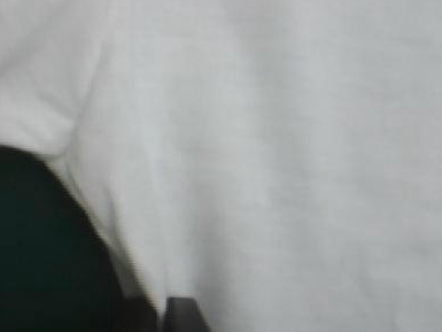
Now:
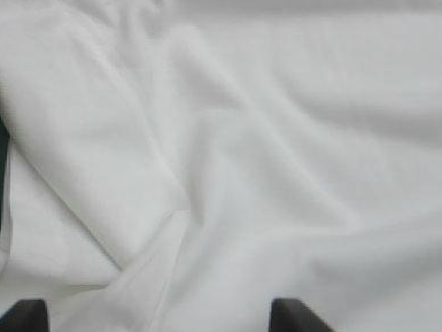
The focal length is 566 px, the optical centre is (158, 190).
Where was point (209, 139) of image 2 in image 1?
out of view
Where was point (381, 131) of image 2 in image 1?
out of view
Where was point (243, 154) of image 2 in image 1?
out of view
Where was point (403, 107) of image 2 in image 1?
out of view
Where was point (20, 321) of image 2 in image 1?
on the gripper
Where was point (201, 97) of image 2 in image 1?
out of view
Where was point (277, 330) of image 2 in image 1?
on the gripper
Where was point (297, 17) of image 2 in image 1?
out of view
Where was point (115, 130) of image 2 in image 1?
out of view
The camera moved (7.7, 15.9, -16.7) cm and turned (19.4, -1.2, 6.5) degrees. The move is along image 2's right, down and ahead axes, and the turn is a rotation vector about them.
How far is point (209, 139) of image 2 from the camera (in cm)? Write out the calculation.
Same point in image 1: out of view, so can't triangulate
Depth ~ 25.7 cm
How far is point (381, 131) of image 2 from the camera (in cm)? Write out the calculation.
Same point in image 1: out of view, so can't triangulate
Depth ~ 26.5 cm
